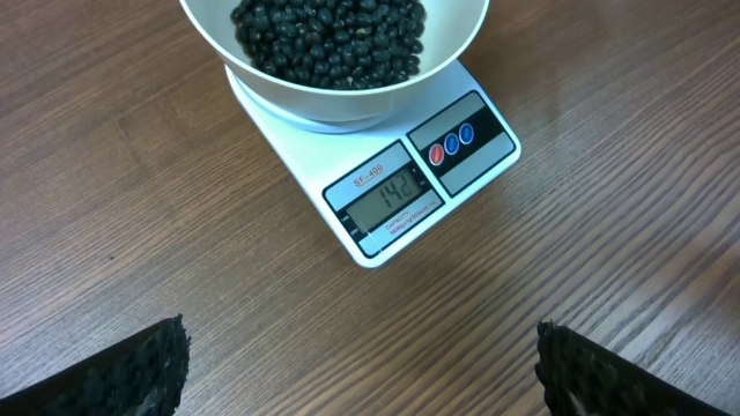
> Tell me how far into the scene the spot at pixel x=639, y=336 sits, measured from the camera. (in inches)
10.7 in or so.
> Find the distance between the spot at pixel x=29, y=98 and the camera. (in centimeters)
It's roughly 26.0 cm from the lens.
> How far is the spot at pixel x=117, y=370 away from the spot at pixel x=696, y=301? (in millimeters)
370 mm
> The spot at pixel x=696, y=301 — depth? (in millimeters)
Estimated at 286 mm.
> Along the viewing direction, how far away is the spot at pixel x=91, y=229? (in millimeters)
I'd estimate 243 mm.
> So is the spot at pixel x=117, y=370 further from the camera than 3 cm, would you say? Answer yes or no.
Yes
